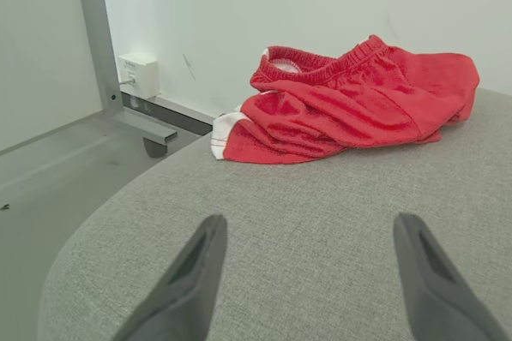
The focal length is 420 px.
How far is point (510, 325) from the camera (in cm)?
23.3
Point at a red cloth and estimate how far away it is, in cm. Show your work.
Location: (376, 98)
Edge pixels: (239, 109), (476, 84)
Span in the image = √((476 − 239)² + (109 − 84)²) = 238 px
Actual span ≈ 22.4 cm
Distance from the camera = focal length × actual span ÷ span in the image = 420 × 22.4 ÷ 238 = 39.5 cm
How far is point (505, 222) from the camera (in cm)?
29.3
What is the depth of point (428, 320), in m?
0.084
